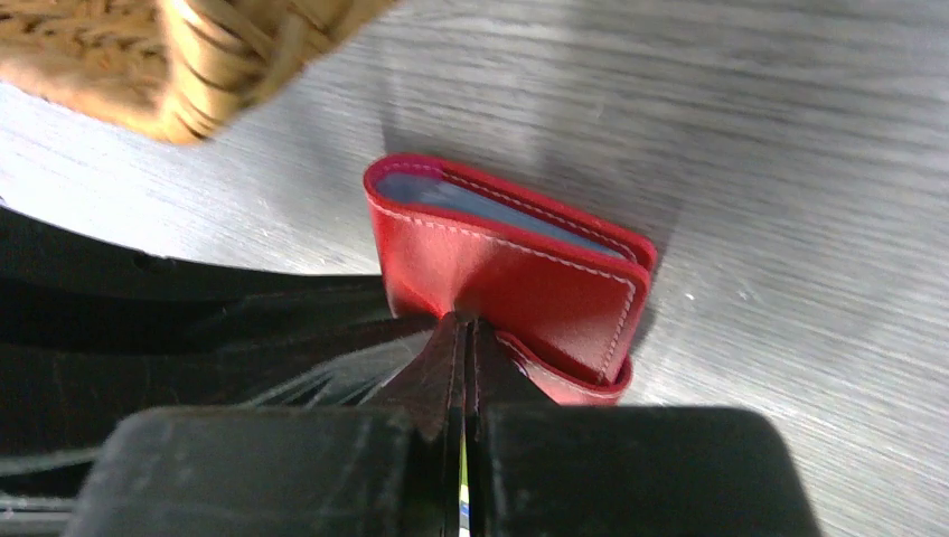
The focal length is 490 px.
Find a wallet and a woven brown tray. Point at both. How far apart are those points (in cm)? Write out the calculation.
Wallet: pixel (496, 254), depth: about 11.4 cm
Woven brown tray: pixel (193, 56), depth: about 4.5 cm
Difference across the image: about 3.6 cm
Depth difference = 11.4 - 4.5 = 6.9 cm
Total distance = sqrt(difference across the image^2 + depth difference^2) = sqrt(3.6^2 + 6.9^2) = 7.8 cm
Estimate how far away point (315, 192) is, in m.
0.17
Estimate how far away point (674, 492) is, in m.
0.03
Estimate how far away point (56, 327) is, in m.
0.10
